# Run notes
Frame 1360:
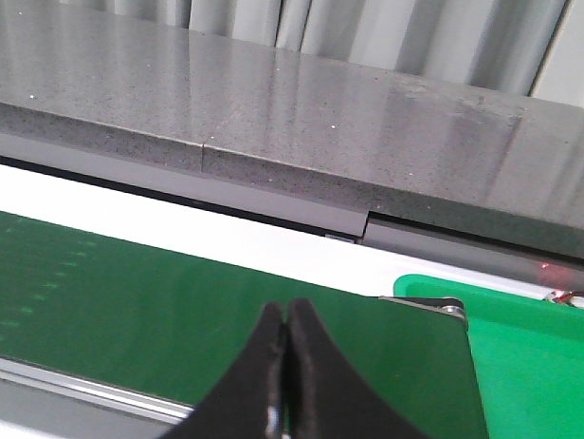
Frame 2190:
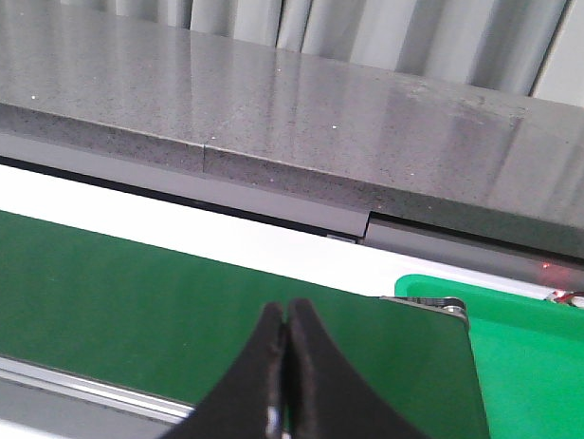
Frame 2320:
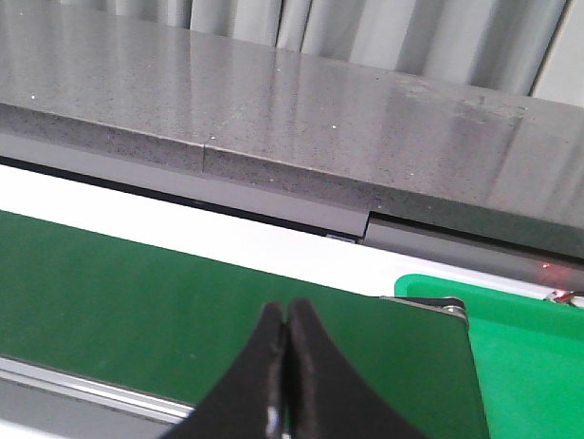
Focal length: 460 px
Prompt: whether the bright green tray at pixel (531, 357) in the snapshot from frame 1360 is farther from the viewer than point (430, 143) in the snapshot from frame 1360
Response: No

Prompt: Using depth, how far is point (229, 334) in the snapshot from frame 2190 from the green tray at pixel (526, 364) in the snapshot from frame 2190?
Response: My estimate is 295 mm.

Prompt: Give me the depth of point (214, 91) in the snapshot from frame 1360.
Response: Its depth is about 709 mm.

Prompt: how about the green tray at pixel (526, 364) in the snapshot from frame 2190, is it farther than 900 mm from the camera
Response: No

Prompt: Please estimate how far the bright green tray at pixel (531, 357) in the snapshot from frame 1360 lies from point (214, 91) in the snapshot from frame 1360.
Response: Roughly 544 mm.

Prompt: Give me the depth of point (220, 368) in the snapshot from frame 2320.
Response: 325 mm or so.

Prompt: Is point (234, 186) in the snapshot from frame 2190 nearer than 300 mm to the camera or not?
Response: No

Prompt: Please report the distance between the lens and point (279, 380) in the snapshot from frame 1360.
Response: 80 mm or so.

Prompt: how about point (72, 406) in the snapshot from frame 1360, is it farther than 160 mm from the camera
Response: Yes

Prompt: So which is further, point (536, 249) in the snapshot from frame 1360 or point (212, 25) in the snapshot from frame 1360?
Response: Point (212, 25) in the snapshot from frame 1360, it's more distant.

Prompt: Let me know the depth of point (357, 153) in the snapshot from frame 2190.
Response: Roughly 595 mm.

